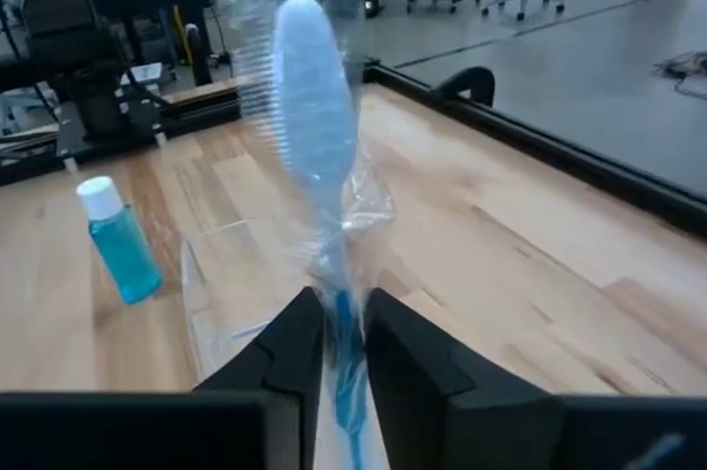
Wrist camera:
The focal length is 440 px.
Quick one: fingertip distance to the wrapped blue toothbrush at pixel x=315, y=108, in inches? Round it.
2 inches
